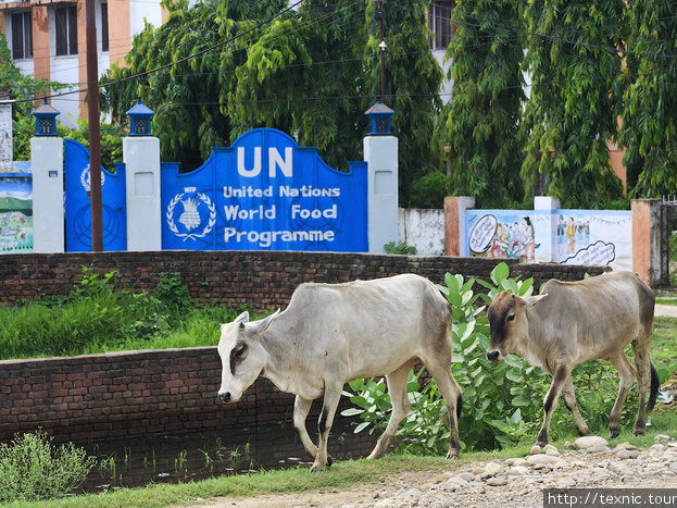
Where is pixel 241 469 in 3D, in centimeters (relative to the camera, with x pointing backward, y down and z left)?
(-1160, 228, 103)

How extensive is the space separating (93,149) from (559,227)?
9.81 m

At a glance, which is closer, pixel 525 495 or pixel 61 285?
pixel 525 495

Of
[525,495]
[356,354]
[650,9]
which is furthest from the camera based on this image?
[650,9]

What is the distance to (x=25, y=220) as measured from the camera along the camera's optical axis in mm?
23396

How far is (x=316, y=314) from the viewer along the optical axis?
9113 mm

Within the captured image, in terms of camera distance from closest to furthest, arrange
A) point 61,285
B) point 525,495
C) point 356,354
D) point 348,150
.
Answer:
1. point 525,495
2. point 356,354
3. point 61,285
4. point 348,150

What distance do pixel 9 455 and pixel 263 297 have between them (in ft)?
28.9

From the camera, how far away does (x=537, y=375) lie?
10.7m

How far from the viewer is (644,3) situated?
83.1 feet

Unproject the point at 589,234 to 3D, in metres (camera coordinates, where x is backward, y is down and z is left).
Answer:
(-22.51, -0.40, -5.19)

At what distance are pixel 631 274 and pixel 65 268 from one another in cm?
1110

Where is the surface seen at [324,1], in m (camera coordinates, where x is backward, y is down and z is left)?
(-29.91, -6.90, 0.39)

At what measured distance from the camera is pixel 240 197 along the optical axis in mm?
23877

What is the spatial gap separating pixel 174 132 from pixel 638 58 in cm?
1226

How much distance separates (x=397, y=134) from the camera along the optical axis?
30.0 metres

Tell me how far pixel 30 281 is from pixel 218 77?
1238 cm

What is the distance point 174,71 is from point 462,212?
9880 mm

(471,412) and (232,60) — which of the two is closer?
(471,412)

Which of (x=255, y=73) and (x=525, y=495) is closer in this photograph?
(x=525, y=495)

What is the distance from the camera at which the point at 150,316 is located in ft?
58.4

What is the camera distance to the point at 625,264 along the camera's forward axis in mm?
21639

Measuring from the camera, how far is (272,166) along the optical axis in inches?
938
